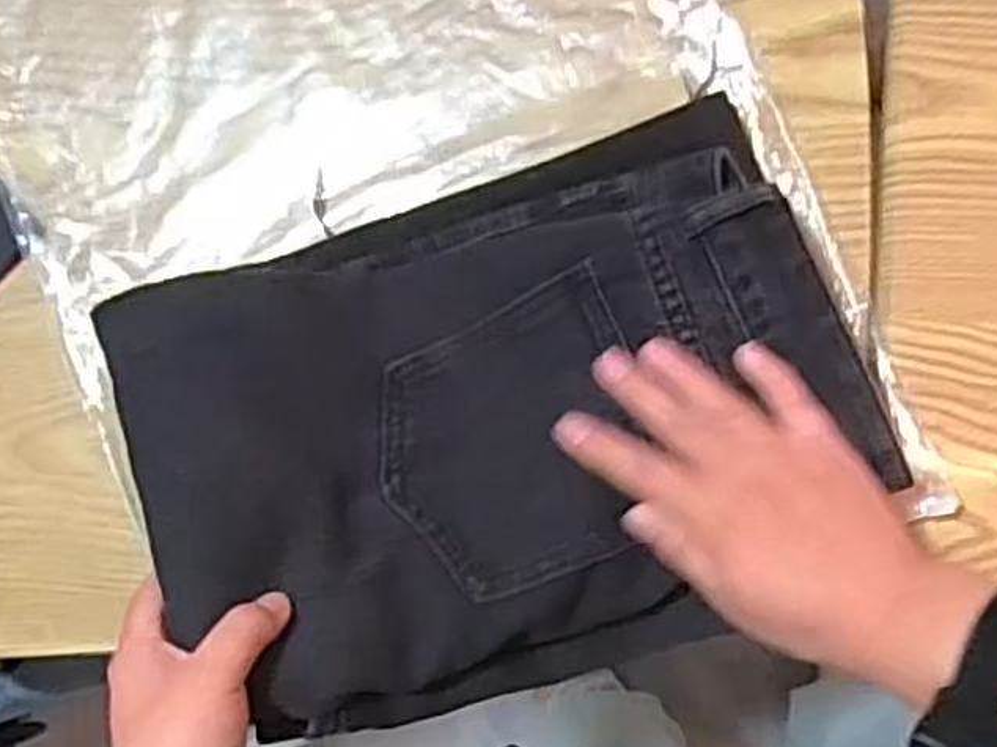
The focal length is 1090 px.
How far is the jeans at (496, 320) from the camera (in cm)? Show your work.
Edge pixels: (153, 568), (855, 334)
Actual span ≈ 33.6 cm
Span in the image = √((855 - 153)² + (568 - 334)²) = 740 px
Distance = focal length · actual span / span in the image = 1090 · 33.6 / 740 = 49.5 cm
